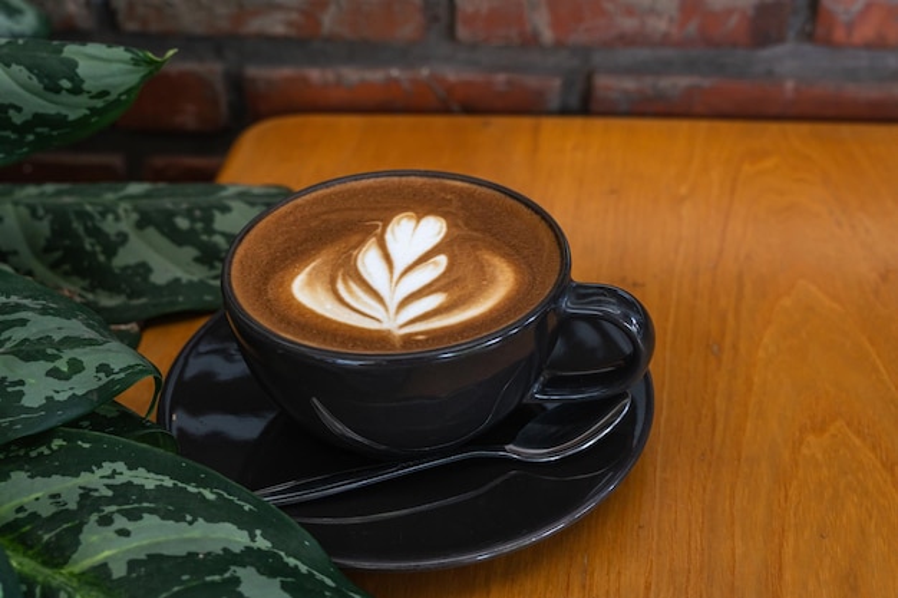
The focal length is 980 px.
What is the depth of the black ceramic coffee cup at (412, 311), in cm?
41.3
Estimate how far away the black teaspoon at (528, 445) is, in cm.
43.4
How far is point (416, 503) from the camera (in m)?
0.421
